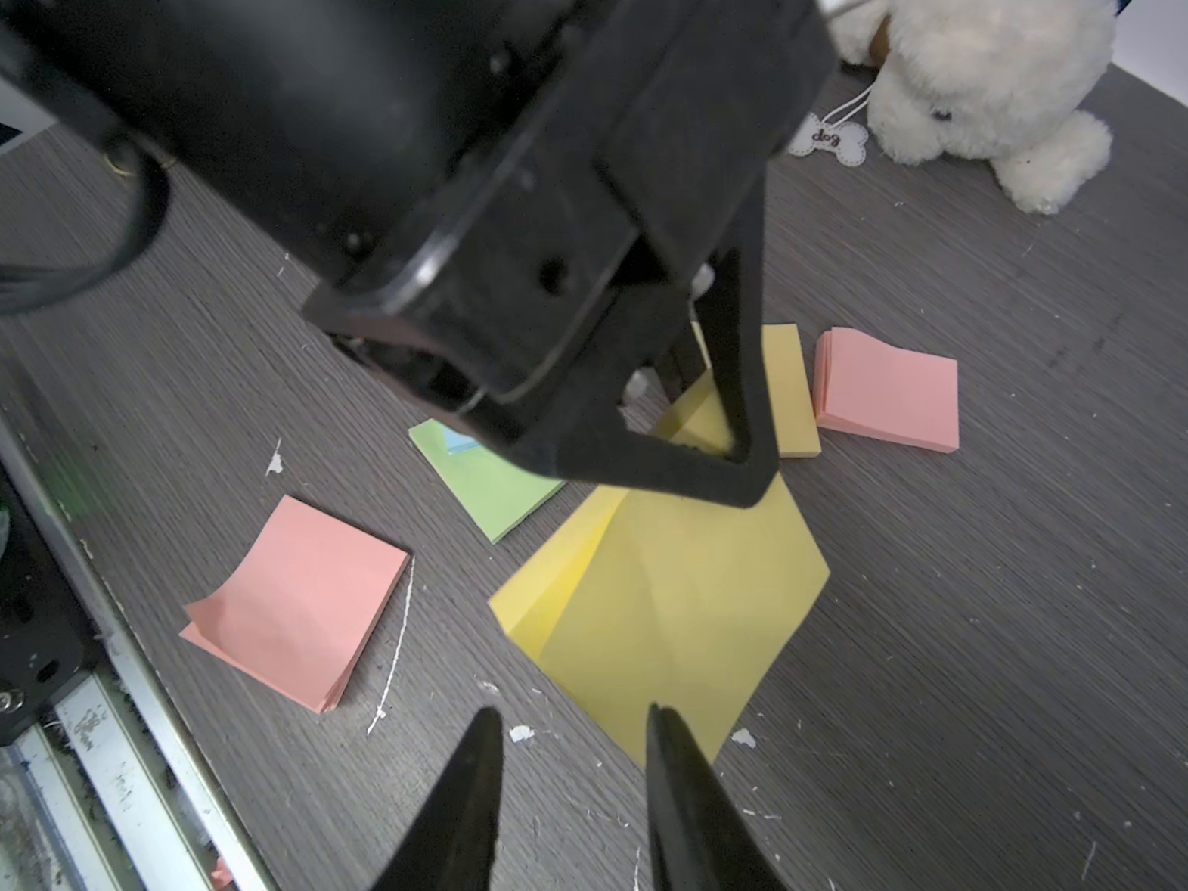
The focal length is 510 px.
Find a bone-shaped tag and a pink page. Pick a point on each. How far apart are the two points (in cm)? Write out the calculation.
Bone-shaped tag: pixel (840, 139), depth ≈ 34.7 cm
Pink page: pixel (290, 618), depth ≈ 25.0 cm
Difference across the image ≈ 42.0 cm
Depth difference = 34.7 − 25.0 = 9.7 cm
Total distance = √(difference across the image² + depth difference²) = √(42.0² + 9.7²) = 43.1 cm
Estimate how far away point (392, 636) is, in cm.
25.7
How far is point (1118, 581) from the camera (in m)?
0.257
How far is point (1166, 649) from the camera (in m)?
0.247
